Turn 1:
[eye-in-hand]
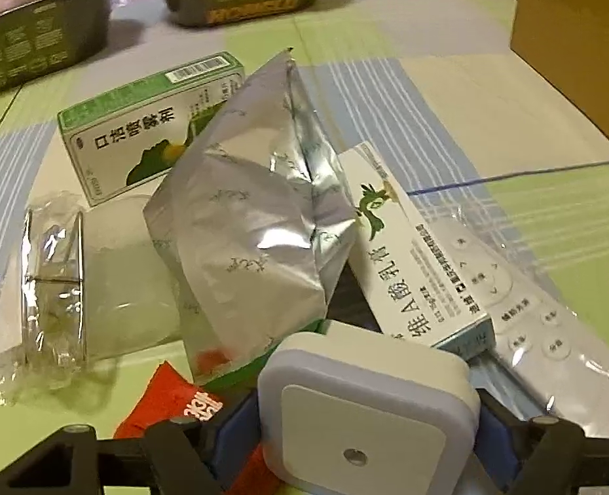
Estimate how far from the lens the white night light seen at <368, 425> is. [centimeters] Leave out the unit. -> 12.5
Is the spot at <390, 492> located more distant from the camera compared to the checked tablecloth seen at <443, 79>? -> no
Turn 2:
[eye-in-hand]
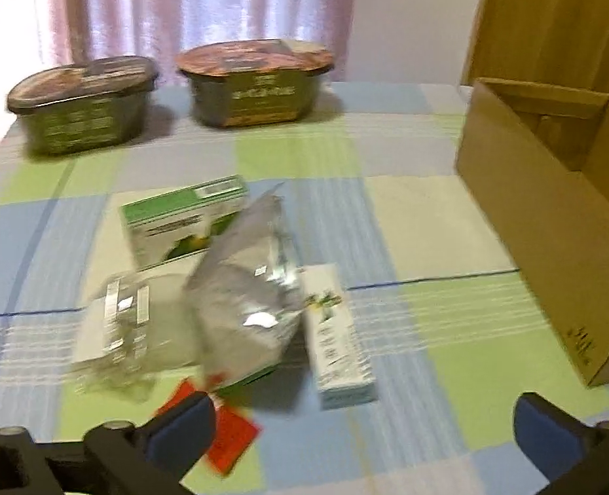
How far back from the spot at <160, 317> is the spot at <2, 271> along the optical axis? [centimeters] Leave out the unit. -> 7.1
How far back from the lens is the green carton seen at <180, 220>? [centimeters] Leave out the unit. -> 42.7
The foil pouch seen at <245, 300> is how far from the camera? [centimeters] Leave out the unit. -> 33.9
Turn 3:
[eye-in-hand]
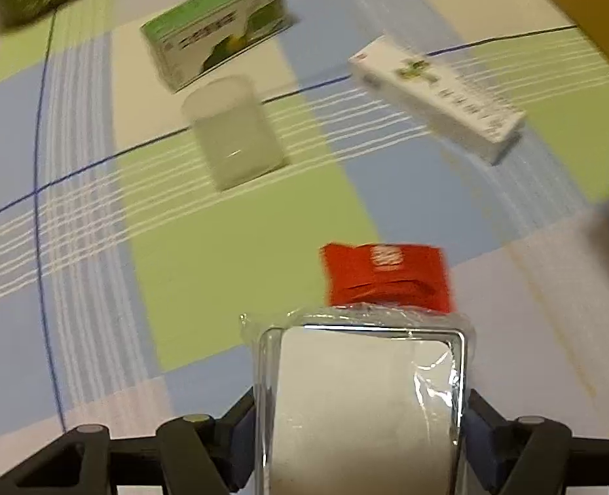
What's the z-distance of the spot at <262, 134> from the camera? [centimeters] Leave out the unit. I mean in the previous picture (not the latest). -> 63.4
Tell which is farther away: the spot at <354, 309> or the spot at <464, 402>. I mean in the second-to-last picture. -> spot at <354, 309>
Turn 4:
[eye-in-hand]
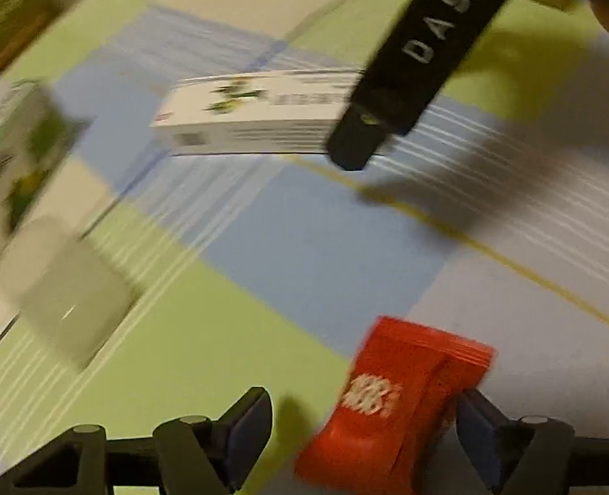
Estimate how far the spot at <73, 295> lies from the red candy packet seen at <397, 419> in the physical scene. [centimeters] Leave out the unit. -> 18.3
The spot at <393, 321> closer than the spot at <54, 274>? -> yes
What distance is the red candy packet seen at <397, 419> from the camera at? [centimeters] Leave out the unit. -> 13.8
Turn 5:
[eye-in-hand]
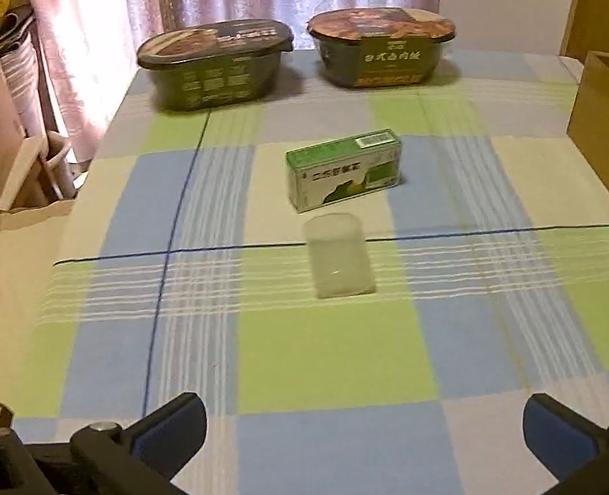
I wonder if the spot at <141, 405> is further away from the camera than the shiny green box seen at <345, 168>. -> no
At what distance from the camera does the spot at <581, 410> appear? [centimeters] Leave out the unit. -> 31.5
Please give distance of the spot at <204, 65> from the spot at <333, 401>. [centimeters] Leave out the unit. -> 45.0
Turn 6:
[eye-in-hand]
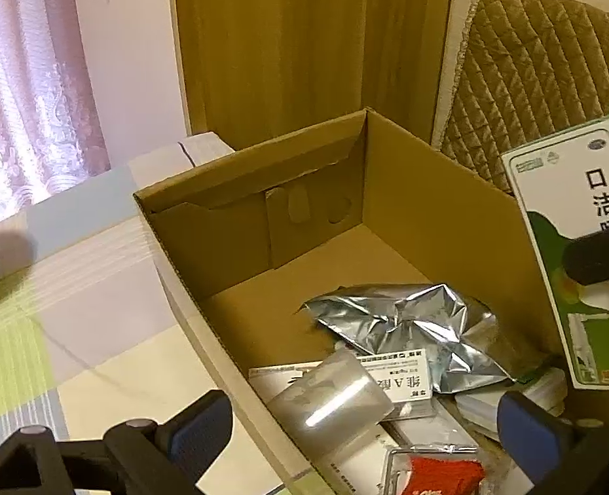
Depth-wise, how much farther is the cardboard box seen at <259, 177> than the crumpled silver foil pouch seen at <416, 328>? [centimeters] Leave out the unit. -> 6.4
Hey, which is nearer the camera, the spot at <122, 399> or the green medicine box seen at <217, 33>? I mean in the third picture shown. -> spot at <122, 399>
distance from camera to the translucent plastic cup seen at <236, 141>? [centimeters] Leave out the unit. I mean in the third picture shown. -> 33.9
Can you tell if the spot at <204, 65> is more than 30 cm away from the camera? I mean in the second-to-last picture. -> yes
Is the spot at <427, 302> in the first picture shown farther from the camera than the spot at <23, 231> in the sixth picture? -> no
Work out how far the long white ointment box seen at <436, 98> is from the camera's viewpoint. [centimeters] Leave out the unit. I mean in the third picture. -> 31.0
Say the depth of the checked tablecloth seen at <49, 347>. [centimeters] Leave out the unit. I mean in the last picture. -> 39.5
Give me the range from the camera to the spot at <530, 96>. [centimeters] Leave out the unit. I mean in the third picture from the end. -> 23.7
